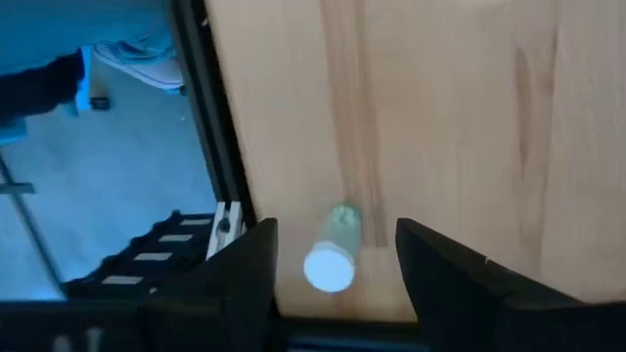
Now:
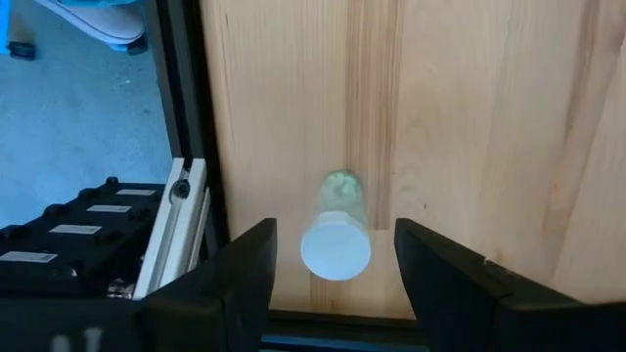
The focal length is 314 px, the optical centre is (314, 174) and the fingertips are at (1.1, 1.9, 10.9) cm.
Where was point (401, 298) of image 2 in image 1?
[406, 303]
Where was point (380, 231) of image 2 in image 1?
[381, 247]
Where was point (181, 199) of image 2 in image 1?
[225, 234]
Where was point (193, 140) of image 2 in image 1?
[230, 187]
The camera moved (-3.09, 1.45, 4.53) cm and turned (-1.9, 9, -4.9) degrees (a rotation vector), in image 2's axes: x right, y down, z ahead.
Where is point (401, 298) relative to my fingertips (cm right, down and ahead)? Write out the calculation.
Same point in image 1: (406, 303)
Lens distortion: small
With the camera's turn undone = (406, 303) rotated by (1.9, -9, 4.9) degrees = (343, 292)
Parallax in x = 343 - 401 = -58 px
Pixels from centre = 343 - 314 = 29 px
Depth = (focal length · move right - pixels from centre · move ahead) / parallax = (314 · (-3.09) - 29 · 4.53) / (-58) = (-970.26 - 131.37) / (-58) = -1101.63 / (-58) = 19.0 cm
Right of the camera = (x - centre x) · depth / focal length = (401 - 314) · 19.0 / 314 = 5.3 cm
Down from the camera = (y - centre y) · depth / focal length = (298 - 174) · 19.0 / 314 = 7.5 cm
From the fingertips = (right, down, depth) - fingertips = (5.3, 7.5, 19.0) - (1.1, 1.9, 10.9) = (4.2, 5.6, 8.1) cm
Between the fingers? no
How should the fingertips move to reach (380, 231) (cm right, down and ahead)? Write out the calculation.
Same point in image 1: (381, 247)
Lens distortion: small
With the camera's turn undone = (381, 247) rotated by (1.9, -9, 4.9) degrees = (325, 238)
Parallax in x = 325 - 380 = -55 px
Pixels from centre = 325 - 314 = 11 px
Depth = (focal length · move right - pixels from centre · move ahead) / parallax = (314 · (-3.09) - 11 · 4.53) / (-55) = (-970.26 - 49.83) / (-55) = -1020.09 / (-55) = 18.5 cm
Right of the camera = (x - centre x) · depth / focal length = (380 - 314) · 18.5 / 314 = 3.9 cm
Down from the camera = (y - centre y) · depth / focal length = (231 - 174) · 18.5 / 314 = 3.4 cm
From the fingertips = (right, down, depth) - fingertips = (3.9, 3.4, 18.5) - (1.1, 1.9, 10.9) = (2.8, 1.5, 7.6) cm
Between the fingers? no
